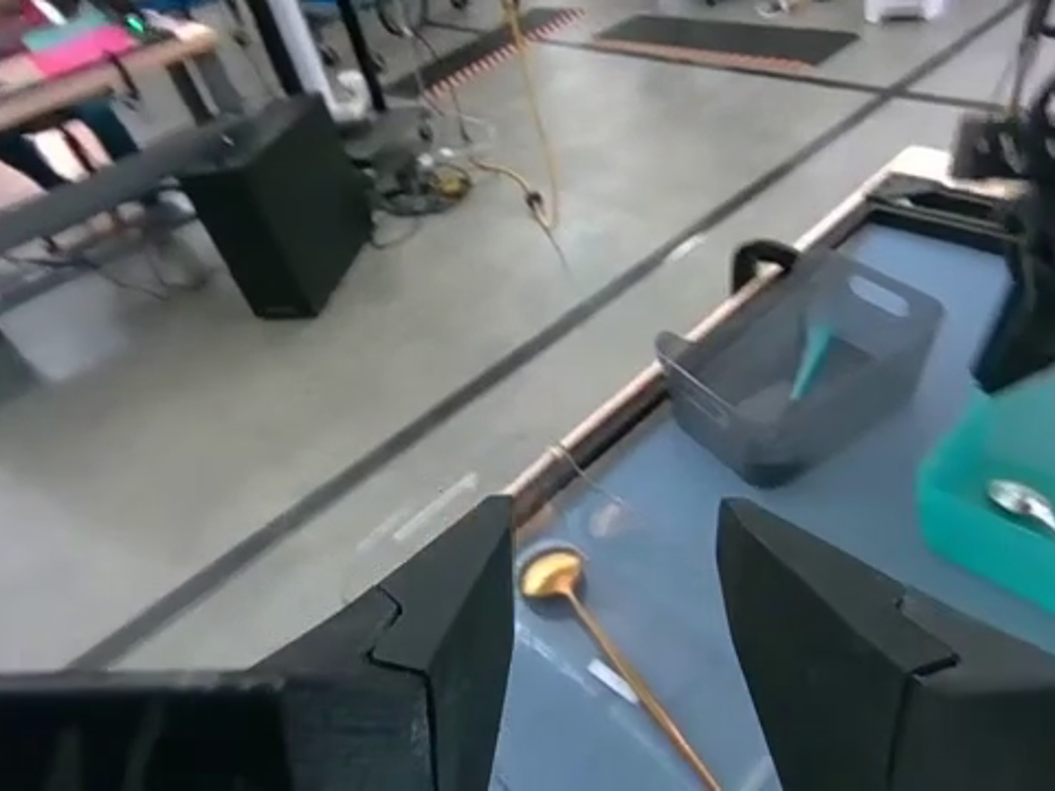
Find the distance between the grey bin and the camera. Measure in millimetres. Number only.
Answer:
502
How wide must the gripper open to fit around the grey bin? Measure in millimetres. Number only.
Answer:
216
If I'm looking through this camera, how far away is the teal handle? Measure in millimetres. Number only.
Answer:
627
